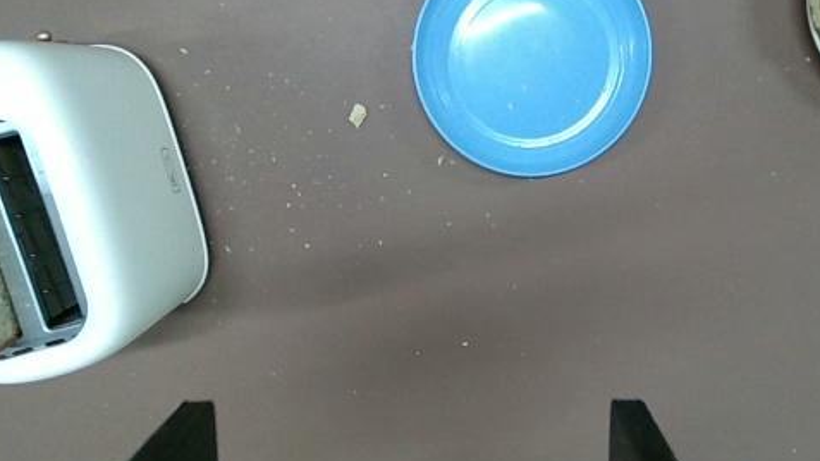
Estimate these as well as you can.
Give the sideways direction in the photo in which the toaster must be moved to align with the gripper.
A. left
B. right
Answer: B
Up or down: where is the blue plate at <533, 30> in the image relative to the toaster?
A. down
B. up
Answer: B
Would the fingers be to the left of the blue plate at <533, 30> in this picture?
A. No
B. Yes
Answer: B
